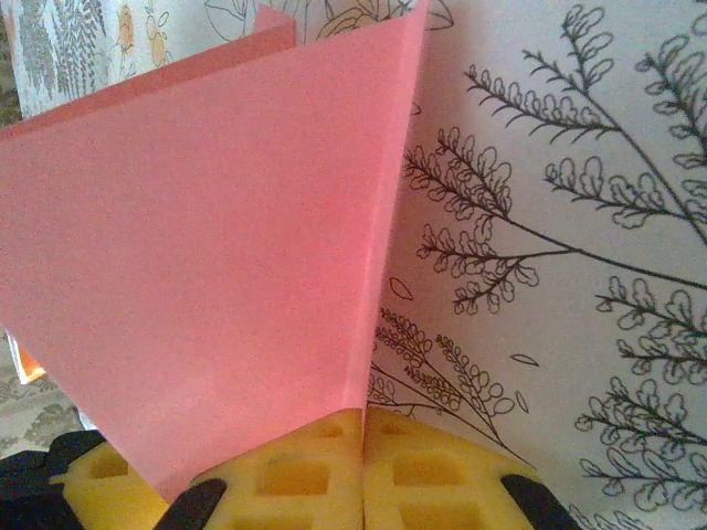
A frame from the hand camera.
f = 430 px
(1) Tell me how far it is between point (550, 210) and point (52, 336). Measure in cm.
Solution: A straight line from point (550, 210) to point (52, 336) would be 8 cm long.
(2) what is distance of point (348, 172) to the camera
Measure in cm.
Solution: From the viewpoint of this photo, point (348, 172) is 8 cm away.
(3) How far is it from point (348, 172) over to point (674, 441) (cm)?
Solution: The estimated distance from point (674, 441) to point (348, 172) is 7 cm.
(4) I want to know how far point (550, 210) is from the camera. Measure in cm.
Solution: In camera coordinates, point (550, 210) has a depth of 7 cm.
